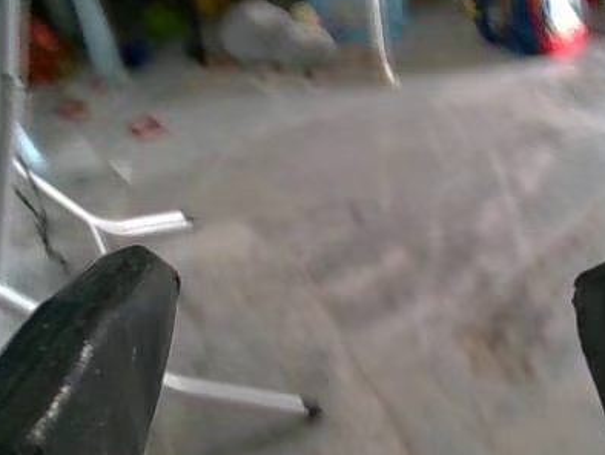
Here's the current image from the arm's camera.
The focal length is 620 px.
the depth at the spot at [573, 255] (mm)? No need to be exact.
1096 mm
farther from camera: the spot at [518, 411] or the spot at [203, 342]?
the spot at [203, 342]
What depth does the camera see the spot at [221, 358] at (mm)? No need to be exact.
1012 mm
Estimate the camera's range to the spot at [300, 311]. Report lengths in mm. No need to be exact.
1072 mm
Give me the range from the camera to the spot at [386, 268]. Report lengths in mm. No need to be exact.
1127 mm
